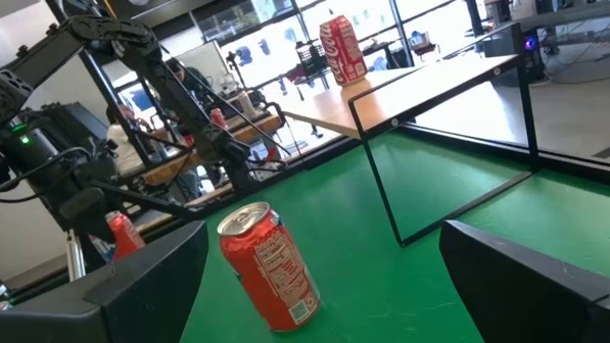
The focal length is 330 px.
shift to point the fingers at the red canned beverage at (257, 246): 5.1 cm to the left / 10.3 cm down
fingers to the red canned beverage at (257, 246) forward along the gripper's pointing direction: 16.7 cm
